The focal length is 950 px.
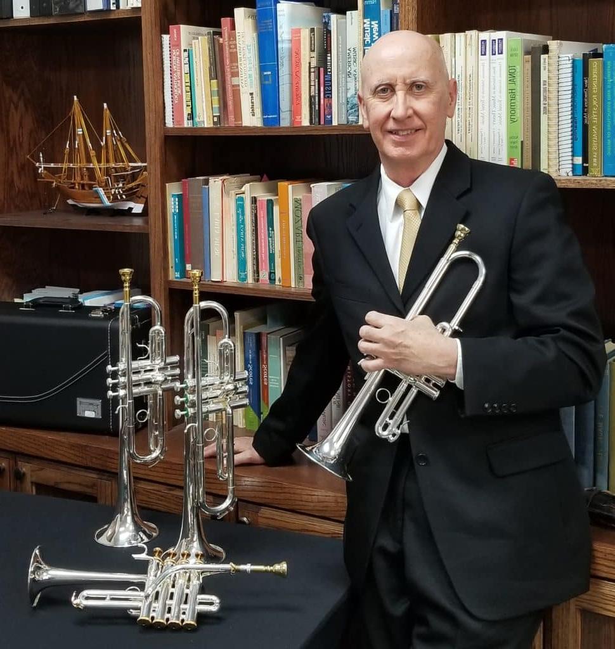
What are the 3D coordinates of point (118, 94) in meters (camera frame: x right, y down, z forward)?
(-0.58, -0.70, 2.88)

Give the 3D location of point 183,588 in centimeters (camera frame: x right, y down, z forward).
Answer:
(-20, 42, 152)

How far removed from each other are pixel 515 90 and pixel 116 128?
140 cm

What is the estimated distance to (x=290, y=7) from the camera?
2.17 meters

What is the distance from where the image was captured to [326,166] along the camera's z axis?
2.59 m

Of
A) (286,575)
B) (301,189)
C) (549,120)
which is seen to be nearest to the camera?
(286,575)

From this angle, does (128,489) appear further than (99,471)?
No

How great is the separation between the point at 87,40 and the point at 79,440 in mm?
1269

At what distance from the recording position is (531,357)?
1538mm

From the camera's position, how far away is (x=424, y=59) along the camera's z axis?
1633 mm

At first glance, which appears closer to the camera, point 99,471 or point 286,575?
point 286,575

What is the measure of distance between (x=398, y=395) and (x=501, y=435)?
191 millimetres

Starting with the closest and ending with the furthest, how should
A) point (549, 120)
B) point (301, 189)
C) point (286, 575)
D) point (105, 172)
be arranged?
point (286, 575) → point (549, 120) → point (301, 189) → point (105, 172)

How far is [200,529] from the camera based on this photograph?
5.58 ft

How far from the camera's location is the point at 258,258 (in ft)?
7.68

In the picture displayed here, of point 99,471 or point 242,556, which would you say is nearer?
point 242,556

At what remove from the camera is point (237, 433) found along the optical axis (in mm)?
2451

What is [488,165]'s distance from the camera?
67.7 inches

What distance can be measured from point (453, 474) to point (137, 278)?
1.55 metres

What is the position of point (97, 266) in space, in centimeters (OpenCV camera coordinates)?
(-67, -18, 301)

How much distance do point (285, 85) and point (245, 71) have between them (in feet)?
0.40

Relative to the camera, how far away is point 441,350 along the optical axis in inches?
60.4

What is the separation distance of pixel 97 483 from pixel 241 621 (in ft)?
3.33
